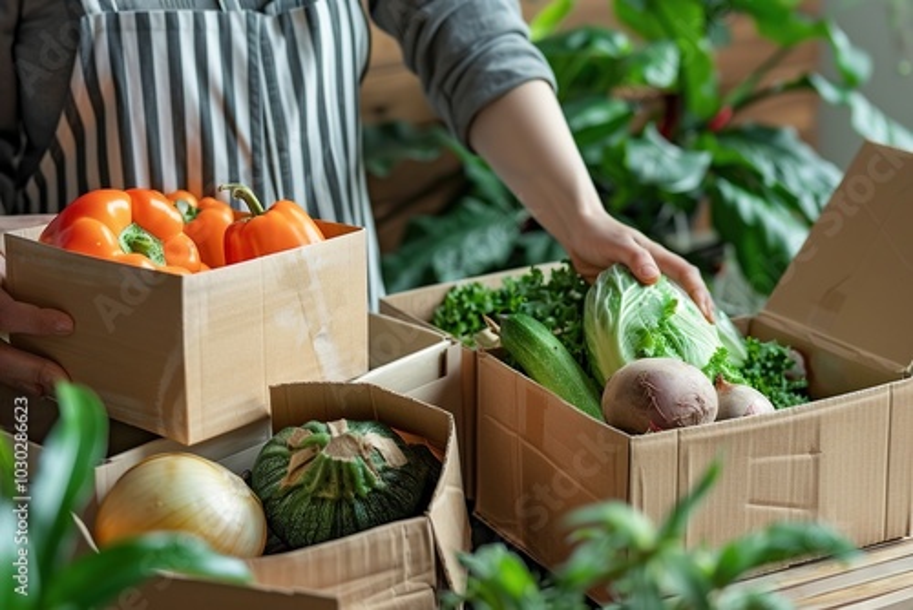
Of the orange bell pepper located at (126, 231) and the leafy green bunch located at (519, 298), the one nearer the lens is the orange bell pepper.
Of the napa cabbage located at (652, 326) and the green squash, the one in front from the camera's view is the green squash.
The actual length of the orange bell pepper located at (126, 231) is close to 0.11 metres.
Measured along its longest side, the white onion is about 0.11 metres.
